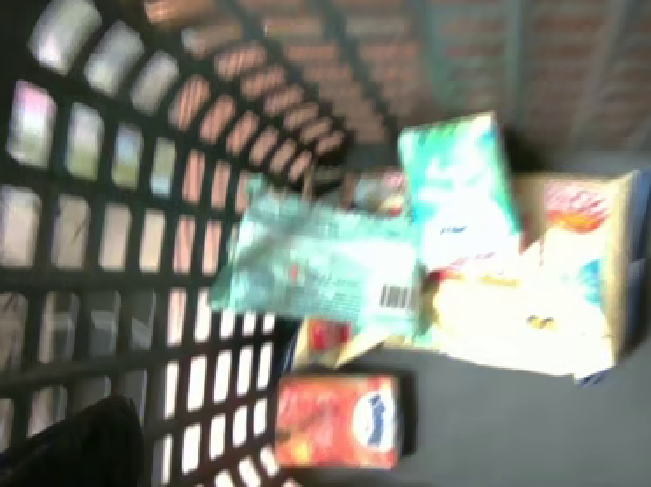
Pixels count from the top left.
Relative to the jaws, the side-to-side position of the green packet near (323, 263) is 4.4 cm left.
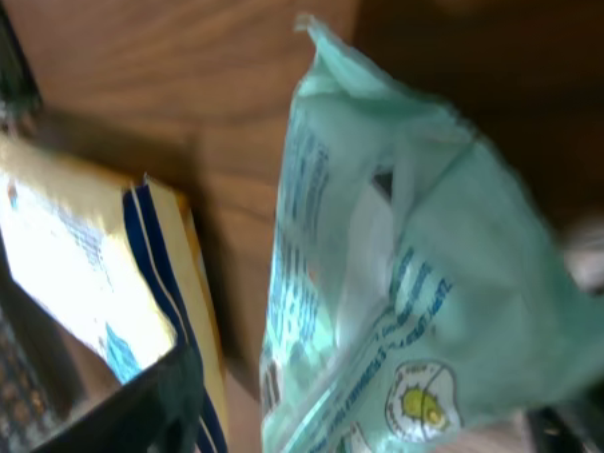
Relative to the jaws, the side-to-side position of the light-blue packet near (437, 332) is 1.4 cm right.
